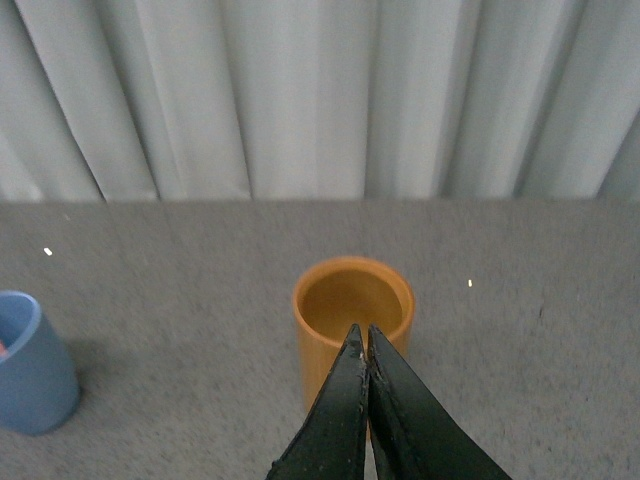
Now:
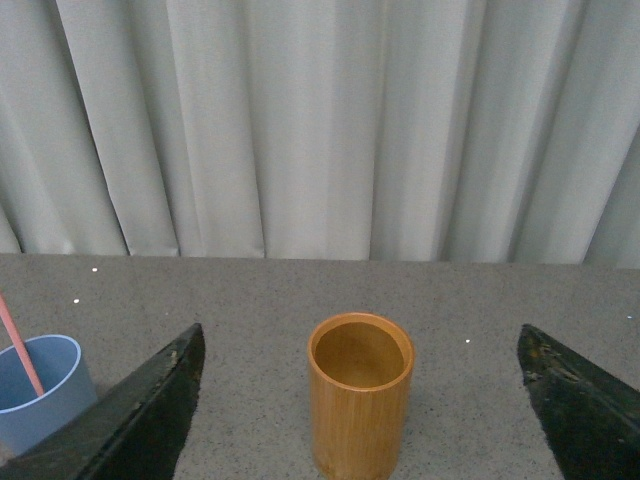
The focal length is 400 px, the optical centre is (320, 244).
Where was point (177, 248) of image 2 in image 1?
[155, 190]
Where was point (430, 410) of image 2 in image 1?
[430, 358]
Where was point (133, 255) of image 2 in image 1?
[108, 200]
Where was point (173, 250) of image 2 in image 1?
[151, 193]
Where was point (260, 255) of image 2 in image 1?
[246, 196]
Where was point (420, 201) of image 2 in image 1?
[420, 132]
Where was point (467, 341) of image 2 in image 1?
[469, 283]
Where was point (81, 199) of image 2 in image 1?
[43, 140]
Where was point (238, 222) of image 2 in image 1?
[220, 161]
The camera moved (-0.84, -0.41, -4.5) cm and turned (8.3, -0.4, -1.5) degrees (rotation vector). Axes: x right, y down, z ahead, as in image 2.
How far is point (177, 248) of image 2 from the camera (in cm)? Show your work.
Same point in image 1: (155, 190)
Lens distortion: small
Corrected for the turn = (155, 190) rotated by (-8.3, 0.4, 1.5) degrees = (161, 244)
Parallax in x = 161 − 177 = -16 px
Pixels from centre = 161 − 320 = -159 px
Depth = (focal length × move right − pixels from centre × move ahead) / parallax = (400 × (-0.84) − (-159) × (-4.5)) / (-16) = (-336 − 715.5) / (-16) = -1051.5 / (-16) = 65.7 cm
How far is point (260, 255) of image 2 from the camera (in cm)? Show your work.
Same point in image 1: (246, 196)
Lens distortion: small
Corrected for the turn = (246, 196) rotated by (-8.3, 0.4, 1.5) degrees = (250, 252)
Parallax in x = 250 − 260 = -10 px
Pixels from centre = 250 − 320 = -70 px
Depth = (focal length × move right − pixels from centre × move ahead) / parallax = (400 × (-0.84) − (-70) × (-4.5)) / (-10) = (-336 − 315) / (-10) = -651 / (-10) = 65.1 cm
